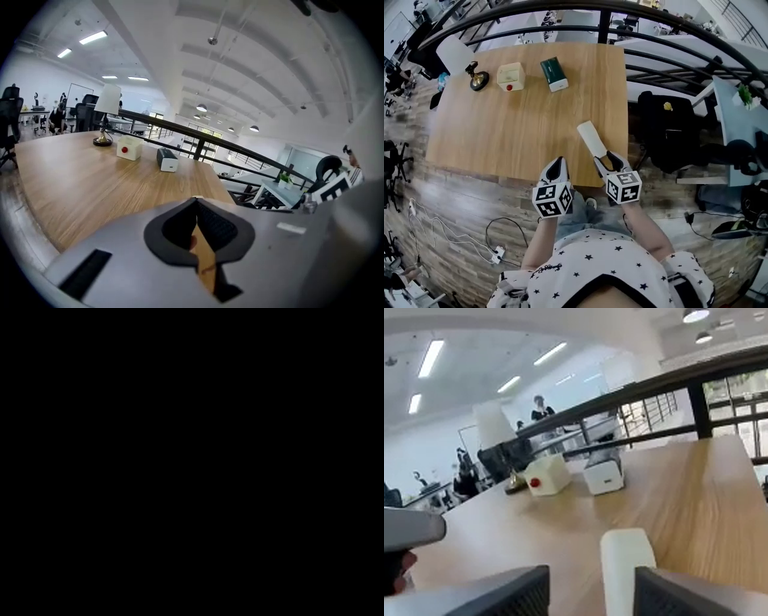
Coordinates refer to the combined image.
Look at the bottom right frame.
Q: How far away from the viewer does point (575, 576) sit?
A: 0.245 m.
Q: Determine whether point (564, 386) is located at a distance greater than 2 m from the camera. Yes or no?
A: Yes.
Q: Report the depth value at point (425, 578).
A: 0.358 m.
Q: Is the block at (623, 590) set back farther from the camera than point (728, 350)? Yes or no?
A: No.
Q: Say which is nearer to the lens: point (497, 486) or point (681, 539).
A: Point (681, 539).
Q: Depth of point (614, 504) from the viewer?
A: 0.412 m.
